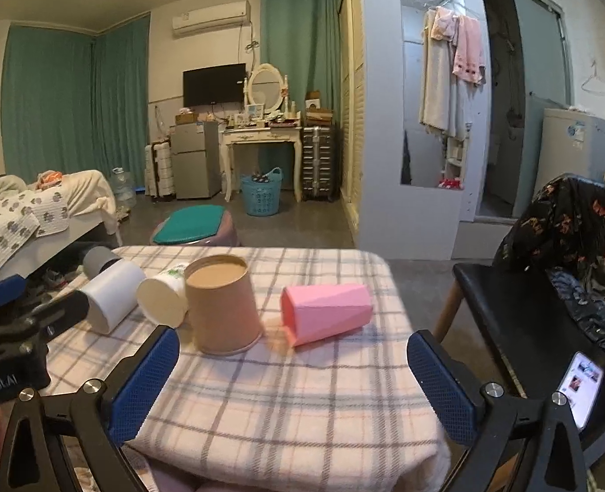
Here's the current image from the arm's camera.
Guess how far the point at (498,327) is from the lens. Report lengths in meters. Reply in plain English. Seen from the camera, the point at (498,327) lies at a depth of 0.385 m.
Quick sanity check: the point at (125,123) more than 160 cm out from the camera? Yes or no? Yes.
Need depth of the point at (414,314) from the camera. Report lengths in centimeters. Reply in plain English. The range from the camera to the point at (414,314) is 111.7 cm.
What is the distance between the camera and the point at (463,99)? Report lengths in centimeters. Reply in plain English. In camera coordinates, the point at (463,99) has a depth of 107.7 cm.
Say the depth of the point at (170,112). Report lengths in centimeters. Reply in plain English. The range from the camera to the point at (170,112) is 265.0 cm.
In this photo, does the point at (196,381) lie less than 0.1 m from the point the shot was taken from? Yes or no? No.
